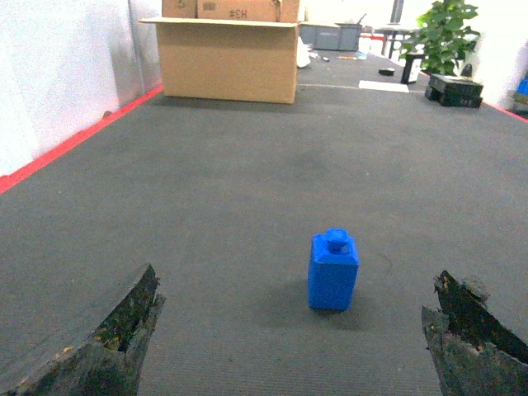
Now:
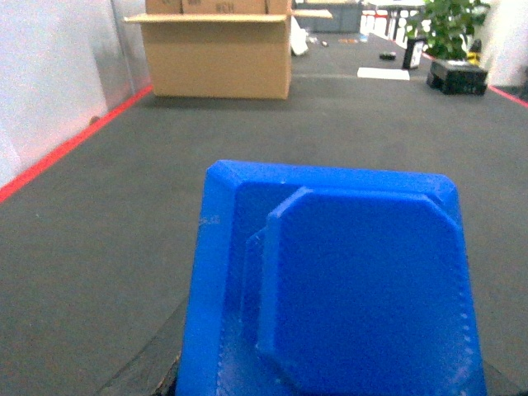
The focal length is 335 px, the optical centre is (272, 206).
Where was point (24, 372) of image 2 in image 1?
[61, 321]
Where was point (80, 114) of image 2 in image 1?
[94, 107]
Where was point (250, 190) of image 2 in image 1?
moved
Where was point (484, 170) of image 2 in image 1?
[484, 169]
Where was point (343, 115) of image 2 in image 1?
[348, 118]
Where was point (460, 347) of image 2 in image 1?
moved
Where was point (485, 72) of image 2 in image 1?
[481, 85]
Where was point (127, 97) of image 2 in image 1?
[137, 96]
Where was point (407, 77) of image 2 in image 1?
[407, 90]
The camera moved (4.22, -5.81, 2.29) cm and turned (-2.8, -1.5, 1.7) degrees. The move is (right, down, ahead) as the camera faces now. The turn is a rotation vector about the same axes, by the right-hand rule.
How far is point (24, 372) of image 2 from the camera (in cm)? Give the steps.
In image 1: (61, 321)
Lens distortion: small
Without the rotation = (61, 321) rotated by (2.8, 1.5, -1.7) degrees = (79, 307)
Parallax in y = 307 - 372 = -65 px
Pixels from centre = 307 - 206 = 101 px
Depth = (focal length * move down - pixels from centre * move ahead) / parallax = (335 * (-5.81) - 101 * 2.29) / (-65) = (-1946.35 - 231.29) / (-65) = -2177.64 / (-65) = 33.5 cm
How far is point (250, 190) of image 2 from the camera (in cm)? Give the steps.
In image 1: it moved, so can't triangulate
Depth by eye ~ 6.4 cm
